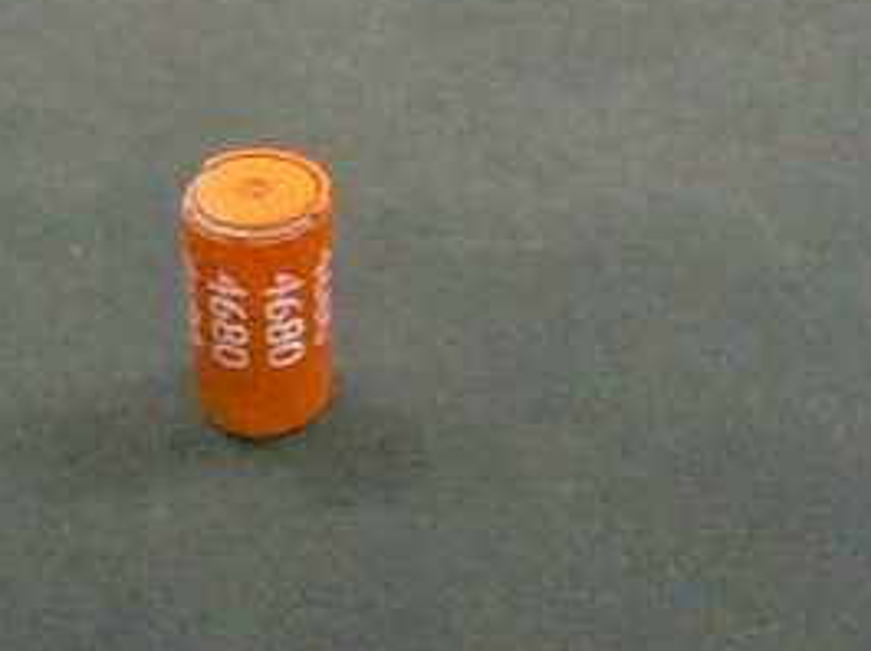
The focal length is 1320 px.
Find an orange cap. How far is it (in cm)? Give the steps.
Position in the image: (261, 297)
Edge pixels: (258, 149), (258, 438)
Span in the image = 438 - 149 = 289 px
Physical span ~ 9.0 cm
Depth = focal length * physical span / span in the image = 1320 * 9.0 / 289 = 41.1 cm
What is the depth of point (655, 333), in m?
0.459
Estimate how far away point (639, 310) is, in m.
0.470
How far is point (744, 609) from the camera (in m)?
0.357
